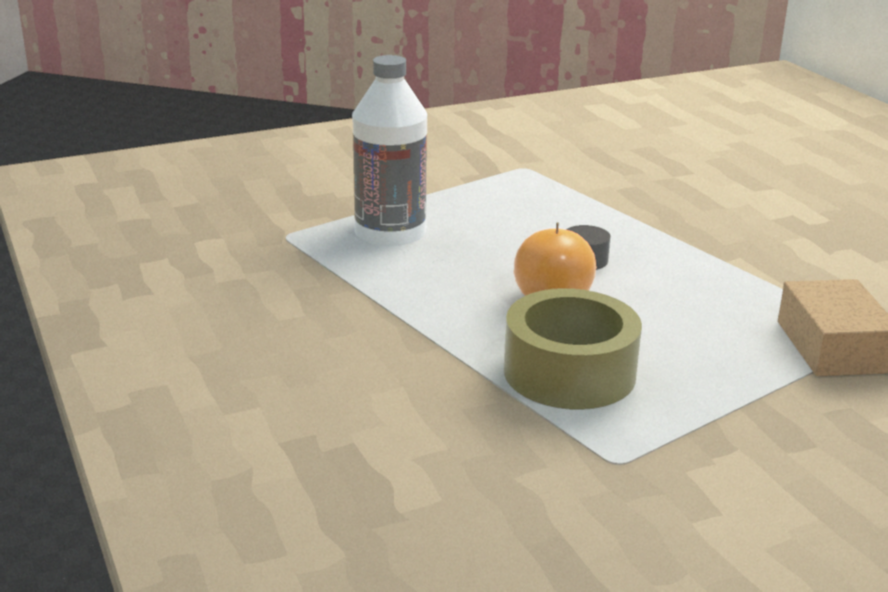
**The surface at 416,453 is how far from the camera (mm)?**
About 843 millimeters

**does the box near 835,326 sit closer to the lens than the surface at 361,8 does
True or false?**
True

**what depth is the surface at 386,159 at
Answer in mm.**
About 1095 millimeters

**Determine the distance from the box near 835,326 to the surface at 361,8. Answer in mm.**
About 3351 millimeters

**What's the distance to the bottle near 389,158 from the camera position (mm)?**
About 1094 millimeters

**Estimate the distance from the camera to the surface at 561,346. Answer in mm.**
About 881 millimeters

